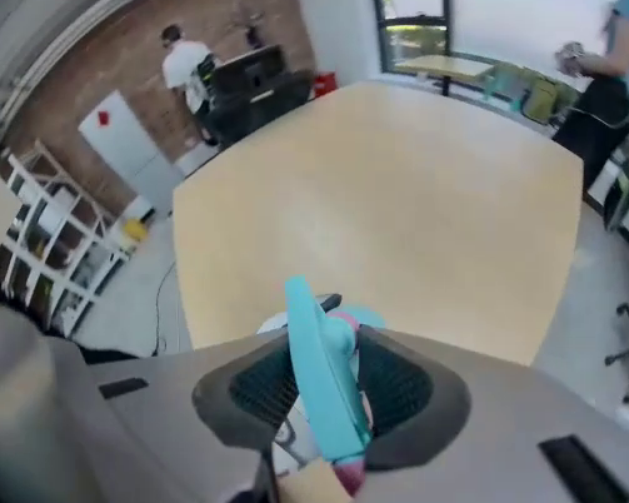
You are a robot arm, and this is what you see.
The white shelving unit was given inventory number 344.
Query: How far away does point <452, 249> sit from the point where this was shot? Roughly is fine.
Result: 0.25 m
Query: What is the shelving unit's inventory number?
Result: The shelving unit's inventory number is 344.
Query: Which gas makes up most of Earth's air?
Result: Nitrogen makes up most of Earth's air.
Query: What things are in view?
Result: In view are a gripper, a turquoise and pink object, a pale table, white shelving, a brick wall, a window and two people.
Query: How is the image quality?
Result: The image is bright but somewhat blurry, with wide-angle distortion.
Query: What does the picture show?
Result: A gripper's wide-angle view shows a turquoise and pink object between its dark fingers, with a pale table and people in a room beyond.
